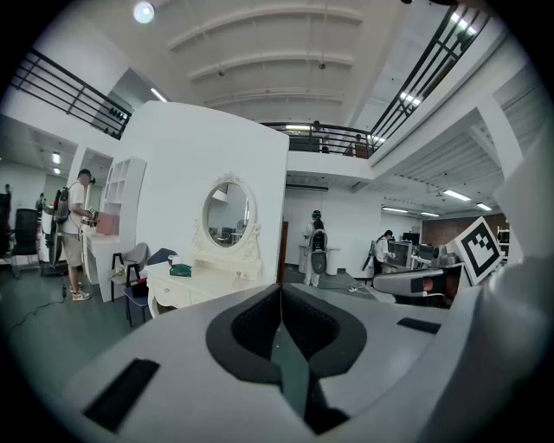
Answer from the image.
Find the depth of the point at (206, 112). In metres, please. 1.202 m
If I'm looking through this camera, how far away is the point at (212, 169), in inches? 43.9 in
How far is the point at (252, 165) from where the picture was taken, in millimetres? 1076 mm
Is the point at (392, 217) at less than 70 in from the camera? No
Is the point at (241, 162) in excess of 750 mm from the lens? Yes
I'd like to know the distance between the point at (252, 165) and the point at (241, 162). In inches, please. 4.2 in
